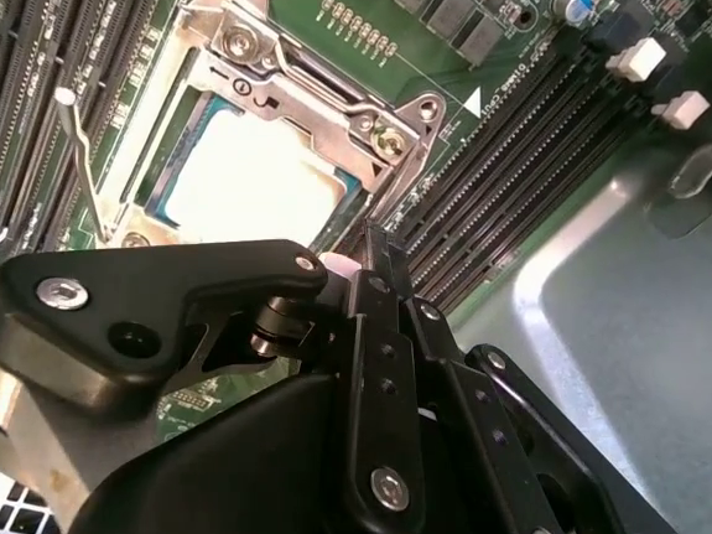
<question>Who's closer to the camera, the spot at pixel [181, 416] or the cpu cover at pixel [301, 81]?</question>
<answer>cpu cover at pixel [301, 81]</answer>
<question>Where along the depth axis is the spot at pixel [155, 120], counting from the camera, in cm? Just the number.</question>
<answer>13</answer>
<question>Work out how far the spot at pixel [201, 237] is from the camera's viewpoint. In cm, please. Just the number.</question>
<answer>15</answer>
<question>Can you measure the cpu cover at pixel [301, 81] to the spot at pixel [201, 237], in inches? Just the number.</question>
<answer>2</answer>
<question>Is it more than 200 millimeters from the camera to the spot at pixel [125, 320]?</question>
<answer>no</answer>
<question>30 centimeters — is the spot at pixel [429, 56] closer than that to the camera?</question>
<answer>yes</answer>
